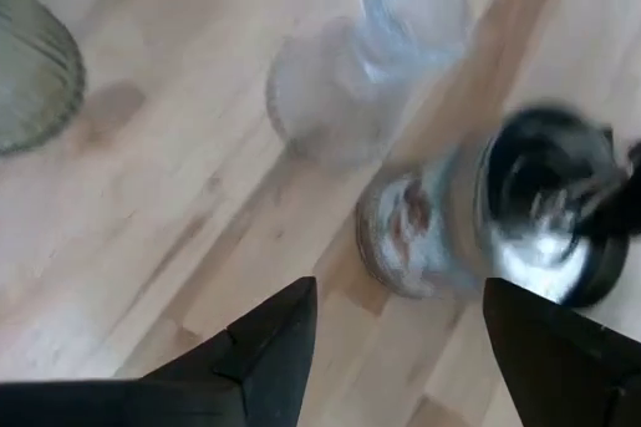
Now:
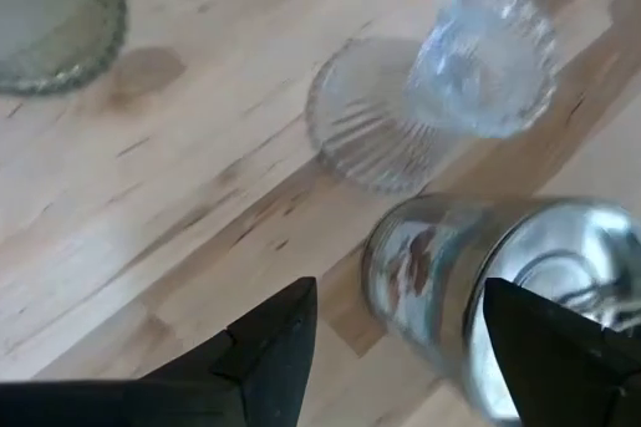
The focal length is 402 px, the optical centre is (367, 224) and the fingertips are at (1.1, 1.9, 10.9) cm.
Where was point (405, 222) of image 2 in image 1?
[388, 185]
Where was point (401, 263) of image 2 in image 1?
[400, 214]
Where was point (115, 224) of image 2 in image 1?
[121, 253]
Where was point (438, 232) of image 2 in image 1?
[425, 177]
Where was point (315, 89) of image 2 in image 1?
[271, 86]
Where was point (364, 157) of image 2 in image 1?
[331, 134]
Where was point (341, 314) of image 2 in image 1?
[351, 281]
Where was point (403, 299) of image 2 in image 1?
[413, 244]
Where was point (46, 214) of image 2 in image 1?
[55, 259]
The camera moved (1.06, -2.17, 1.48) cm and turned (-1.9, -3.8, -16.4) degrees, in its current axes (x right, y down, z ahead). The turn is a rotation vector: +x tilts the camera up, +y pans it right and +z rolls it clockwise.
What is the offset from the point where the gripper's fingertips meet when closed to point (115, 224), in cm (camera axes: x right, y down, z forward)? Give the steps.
Match in image 1: (121, 253)
Lens distortion: small
With the camera's turn undone = (121, 253) rotated by (1.9, 3.8, 16.4) degrees = (159, 175)
Parallax in y = 175 − 224 = -49 px
Pixels from centre = 175 − 224 = -49 px
Depth = (focal length × move down − pixels from centre × move ahead) ÷ parallax = (402 × (-2.17) − (-49) × 1.48) ÷ (-49) = (-872.34 − (-72.52)) ÷ (-49) = -799.82 ÷ (-49) = 16.3 cm
Right of the camera ≈ -10.4 cm
Down from the camera ≈ 0.0 cm
From the fingertips = (right, down, depth) − fingertips = (-10.4, 0.0, 16.3) − (1.1, 1.9, 10.9) = (-11.5, -1.9, 5.4) cm
If I closed now, would that point be between the fingertips? no
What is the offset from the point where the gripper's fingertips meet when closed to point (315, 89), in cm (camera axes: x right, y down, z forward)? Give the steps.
Match in image 1: (271, 86)
Lens distortion: small
With the camera's turn undone = (271, 86) rotated by (1.9, 3.8, 16.4) degrees = (342, 55)
Parallax in y = 55 − 89 = -34 px
Pixels from centre = 55 − 224 = -169 px
Depth = (focal length × move down − pixels from centre × move ahead) ÷ parallax = (402 × (-2.17) − (-169) × 1.48) ÷ (-34) = (-872.34 − (-250.12)) ÷ (-34) = -622.22 ÷ (-34) = 18.3 cm
Right of the camera = (x − centre x) × depth ÷ focal length = (315 − 367) × 18.3 ÷ 402 = -2.4 cm
Down from the camera = (y − centre y) × depth ÷ focal length = (89 − 224) × 18.3 ÷ 402 = -6.1 cm
From the fingertips = (right, down, depth) − fingertips = (-2.4, -6.1, 18.3) − (1.1, 1.9, 10.9) = (-3.5, -8.0, 7.4) cm
If I closed now, would that point be between the fingertips? no
